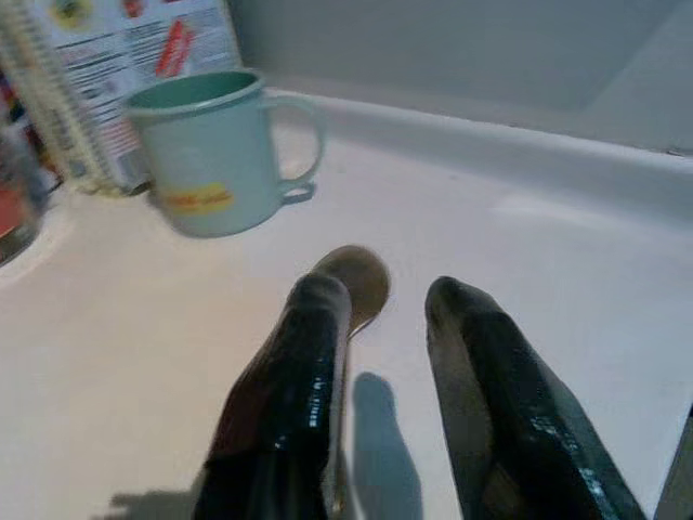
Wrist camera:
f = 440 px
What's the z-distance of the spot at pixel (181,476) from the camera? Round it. 0.15 m.
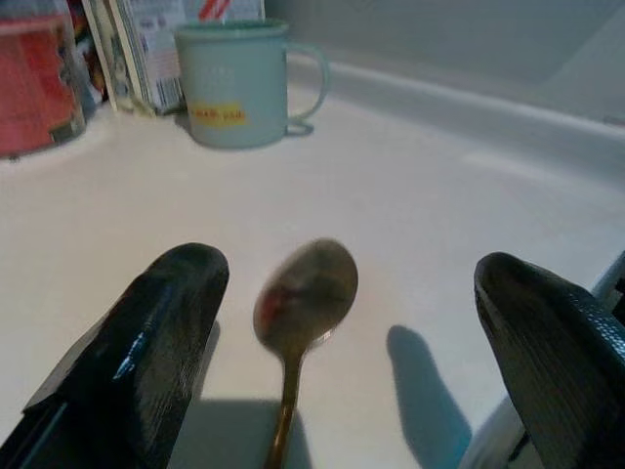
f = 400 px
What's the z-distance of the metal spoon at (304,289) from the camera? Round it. 0.17 m.
